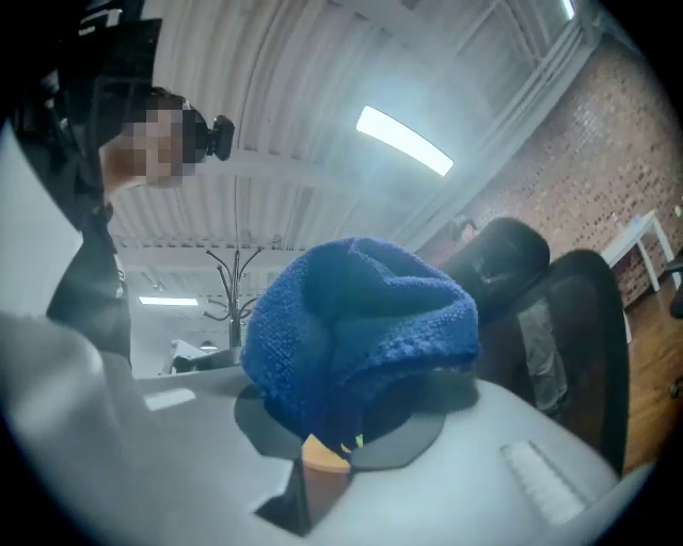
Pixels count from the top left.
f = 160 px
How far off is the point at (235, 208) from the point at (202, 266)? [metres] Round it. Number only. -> 1.09
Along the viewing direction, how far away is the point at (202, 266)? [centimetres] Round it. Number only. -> 201
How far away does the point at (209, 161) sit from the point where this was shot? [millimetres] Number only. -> 1037
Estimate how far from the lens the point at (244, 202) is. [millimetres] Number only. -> 1755
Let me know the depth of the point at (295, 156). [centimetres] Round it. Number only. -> 148
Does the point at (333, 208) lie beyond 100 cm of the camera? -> Yes.
